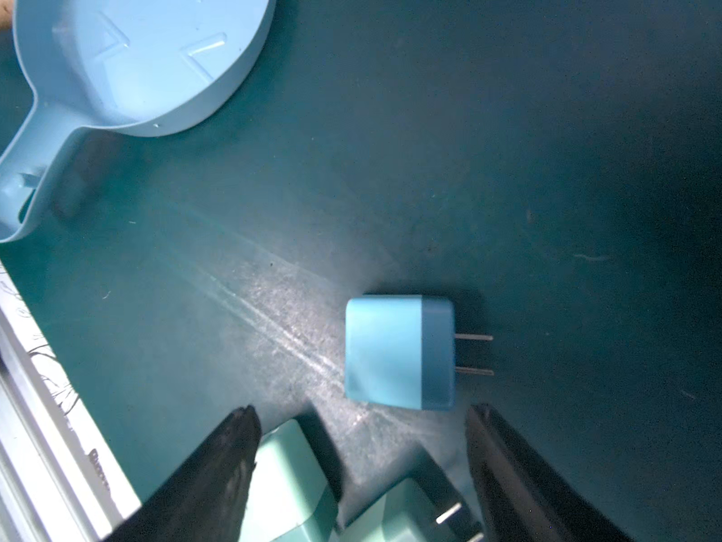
What distance separates the spot at pixel (62, 152) from the camera? approximately 0.158 m
how far away is the spot at pixel (244, 259) from the camera in this shot approximately 0.166 m
How far is the spot at pixel (108, 365) away from the spot at pixel (226, 238)? approximately 0.102 m
what depth is the spot at pixel (108, 365) at approximately 0.177 m
What's the depth of the spot at pixel (344, 420) in this frame? approximately 0.154 m
Compute the depth of the spot at pixel (686, 484) in camera coordinates. approximately 0.130 m
From the camera, how far is the spot at pixel (226, 238)? approximately 0.169 m
From this vantage point, how far off is the spot at pixel (71, 212)? approximately 0.187 m
